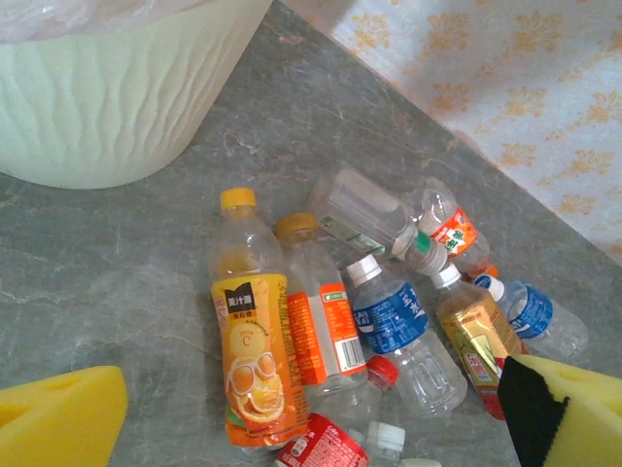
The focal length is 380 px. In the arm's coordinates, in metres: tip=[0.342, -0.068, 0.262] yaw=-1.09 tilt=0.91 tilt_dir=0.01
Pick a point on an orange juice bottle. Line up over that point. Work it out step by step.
Orange juice bottle: pixel (251, 341)
Spot straight below the gripper: (155, 369)
Error right in the image ≈ 0.058 m
Error up in the image ≈ 0.020 m
Image right, in the arm's axes = (cos(yaw), sin(yaw)) = (cos(-1.09), sin(-1.09)) = (0.462, -0.887)
Image up, in the arm's axes = (-sin(yaw), cos(yaw)) = (0.887, 0.462)
Move = error right · image right + error up · image up = 0.058 · (0.462, -0.887) + 0.020 · (0.887, 0.462) = (0.045, -0.042) m
Goal = tip + move = (0.342, -0.068) + (0.045, -0.042) = (0.387, -0.110) m
Distance to move = √(0.045² + (-0.042)²) = 0.062 m
Already lined up (within 0.02 m)? 0.062 ≥ 0.02, so no
